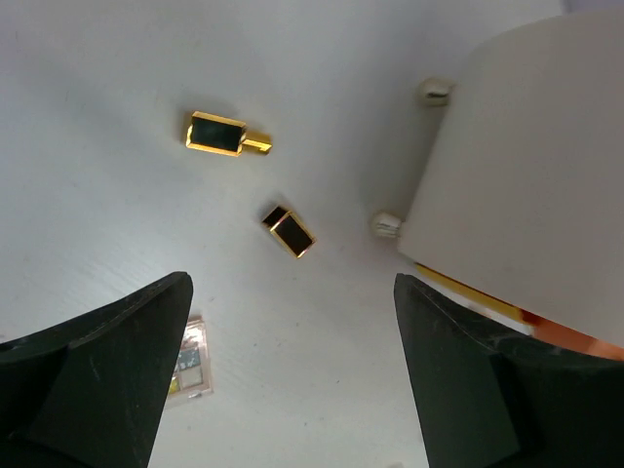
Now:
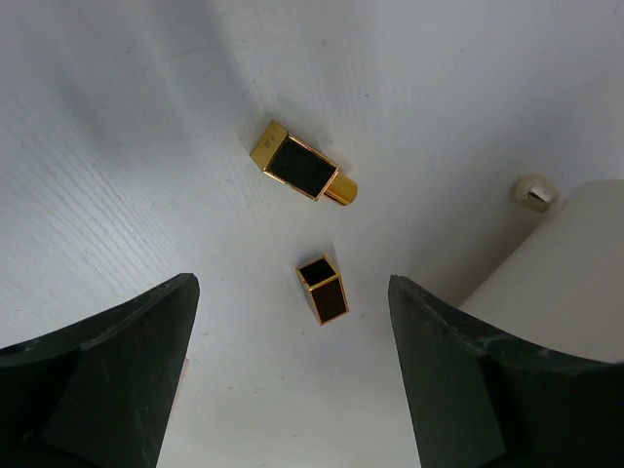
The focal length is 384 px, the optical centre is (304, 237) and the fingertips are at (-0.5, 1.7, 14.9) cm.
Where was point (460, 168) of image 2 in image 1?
[358, 96]
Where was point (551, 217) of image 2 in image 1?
[451, 103]
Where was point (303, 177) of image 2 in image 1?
[220, 140]
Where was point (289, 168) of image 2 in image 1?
[206, 137]
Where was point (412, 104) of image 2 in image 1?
[289, 60]
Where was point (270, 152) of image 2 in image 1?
[188, 131]
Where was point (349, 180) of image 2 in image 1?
[262, 133]
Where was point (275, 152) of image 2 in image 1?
[190, 129]
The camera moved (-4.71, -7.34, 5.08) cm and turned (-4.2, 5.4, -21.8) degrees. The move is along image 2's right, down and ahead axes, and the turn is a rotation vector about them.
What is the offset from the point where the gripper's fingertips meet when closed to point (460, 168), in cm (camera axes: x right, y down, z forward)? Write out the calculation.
Match in image 1: (358, 96)
Lens distortion: small
With the camera's turn undone = (358, 96) rotated by (4.2, -5.4, 21.8) degrees = (378, 90)
Parallax in x = 378 − 460 = -82 px
Pixels from centre = 378 − 304 = 74 px
Depth = (focal length × move right − pixels from centre × move ahead) ÷ parallax = (384 × (-4.71) − 74 × 5.08) ÷ (-82) = (-1808.64 − 375.92) ÷ (-82) = -2184.56 ÷ (-82) = 26.6 cm
Right of the camera = (x − centre x) × depth ÷ focal length = (460 − 304) × 26.6 ÷ 384 = 10.8 cm
Down from the camera = (y − centre y) × depth ÷ focal length = (168 − 237) × 26.6 ÷ 384 = -4.8 cm
From the fingertips = (right, down, depth) − fingertips = (10.8, -4.8, 26.6) − (-0.5, 1.7, 14.9) = (11.3, -6.5, 11.7) cm
If I closed now, would that point be between the fingertips? no
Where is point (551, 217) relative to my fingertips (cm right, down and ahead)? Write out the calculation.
Match in image 1: (451, 103)
Lens distortion: small
With the camera's turn undone = (451, 103) rotated by (4.2, -5.4, 21.8) degrees = (458, 134)
Parallax in x = 458 − 551 = -93 px
Pixels from centre = 458 − 304 = 154 px
Depth = (focal length × move right − pixels from centre × move ahead) ÷ parallax = (384 × (-4.71) − 154 × 5.08) ÷ (-93) = (-1808.64 − 782.32) ÷ (-93) = -2590.96 ÷ (-93) = 27.9 cm
Right of the camera ≈ 18.2 cm
Down from the camera ≈ -1.5 cm
From the fingertips = (right, down, depth) − fingertips = (18.2, -1.5, 27.9) − (-0.5, 1.7, 14.9) = (18.7, -3.2, 13.0) cm
If I closed now, would that point be between the fingertips? no
